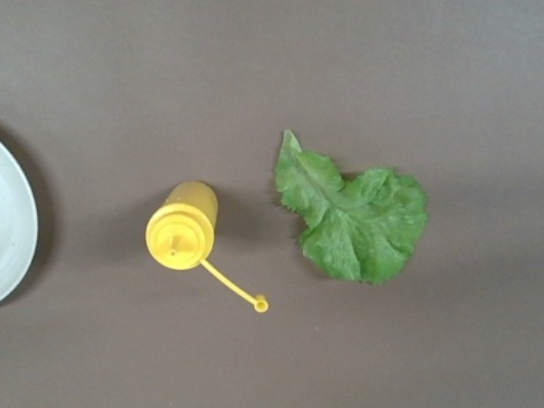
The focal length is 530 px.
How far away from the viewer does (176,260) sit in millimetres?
357

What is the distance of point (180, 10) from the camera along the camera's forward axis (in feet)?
1.55

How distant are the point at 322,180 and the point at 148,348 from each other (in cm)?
24.4

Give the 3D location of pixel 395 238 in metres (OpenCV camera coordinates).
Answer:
(0.118, 0.034, 0.516)

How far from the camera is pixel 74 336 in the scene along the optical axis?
51.8 cm

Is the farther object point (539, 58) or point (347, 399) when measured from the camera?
point (347, 399)

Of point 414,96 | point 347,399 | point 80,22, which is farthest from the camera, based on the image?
point 347,399

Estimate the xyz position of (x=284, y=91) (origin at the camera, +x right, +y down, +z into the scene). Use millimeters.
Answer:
(10, -101, 490)

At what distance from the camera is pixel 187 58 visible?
18.85 inches

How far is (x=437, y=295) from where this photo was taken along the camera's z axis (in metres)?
0.54

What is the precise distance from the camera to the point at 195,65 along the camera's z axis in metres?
0.48

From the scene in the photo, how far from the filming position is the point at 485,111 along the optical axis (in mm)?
507

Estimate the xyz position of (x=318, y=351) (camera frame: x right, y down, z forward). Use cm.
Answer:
(4.8, 15.2, 54.0)

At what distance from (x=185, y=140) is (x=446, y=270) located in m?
0.28

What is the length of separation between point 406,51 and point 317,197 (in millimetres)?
151

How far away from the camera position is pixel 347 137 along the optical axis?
1.647 ft

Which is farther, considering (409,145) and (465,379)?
(465,379)

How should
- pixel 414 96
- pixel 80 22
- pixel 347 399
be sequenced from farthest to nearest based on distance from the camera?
pixel 347 399 → pixel 414 96 → pixel 80 22

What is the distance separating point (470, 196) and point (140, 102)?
32.3cm

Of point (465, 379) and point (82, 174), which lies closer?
point (82, 174)

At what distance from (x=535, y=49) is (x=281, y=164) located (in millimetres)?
248

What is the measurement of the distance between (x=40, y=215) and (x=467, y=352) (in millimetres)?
453

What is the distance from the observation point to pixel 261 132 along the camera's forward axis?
0.49 meters
